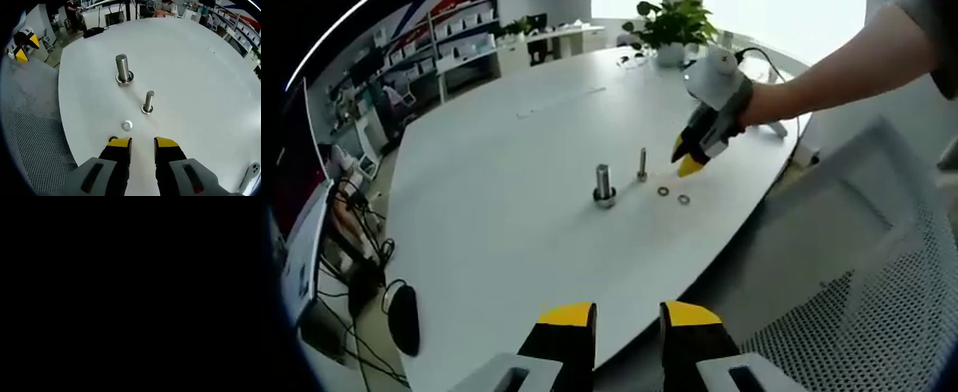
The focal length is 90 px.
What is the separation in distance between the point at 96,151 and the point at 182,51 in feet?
1.214

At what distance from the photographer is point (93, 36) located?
36.5 centimetres

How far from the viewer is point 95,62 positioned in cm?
25.5

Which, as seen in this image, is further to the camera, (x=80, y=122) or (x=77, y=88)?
(x=77, y=88)

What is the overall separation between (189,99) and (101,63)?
0.800 ft

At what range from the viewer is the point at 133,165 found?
12.7 centimetres

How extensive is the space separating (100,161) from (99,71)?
0.725ft

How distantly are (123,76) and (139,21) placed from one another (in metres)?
0.522

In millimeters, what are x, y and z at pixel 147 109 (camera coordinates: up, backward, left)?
(-21, -162, -29)

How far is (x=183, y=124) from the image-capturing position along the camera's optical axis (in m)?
0.151

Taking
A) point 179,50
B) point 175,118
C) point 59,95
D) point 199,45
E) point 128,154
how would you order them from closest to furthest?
point 128,154
point 175,118
point 59,95
point 179,50
point 199,45

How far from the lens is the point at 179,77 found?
202 mm

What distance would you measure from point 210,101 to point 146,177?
8.42 inches

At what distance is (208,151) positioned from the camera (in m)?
0.114

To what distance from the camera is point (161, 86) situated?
0.637 ft

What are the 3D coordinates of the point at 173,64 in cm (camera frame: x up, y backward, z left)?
(9.3, -22.6, -11.6)

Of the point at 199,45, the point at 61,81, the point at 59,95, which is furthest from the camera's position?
the point at 199,45

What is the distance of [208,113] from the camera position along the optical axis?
15.2 centimetres

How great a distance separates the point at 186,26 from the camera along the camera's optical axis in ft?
1.396

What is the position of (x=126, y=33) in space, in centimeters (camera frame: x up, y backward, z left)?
(27.9, -33.9, 2.6)

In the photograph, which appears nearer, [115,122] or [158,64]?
[115,122]

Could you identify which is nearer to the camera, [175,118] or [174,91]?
[175,118]

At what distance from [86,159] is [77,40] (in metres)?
0.529
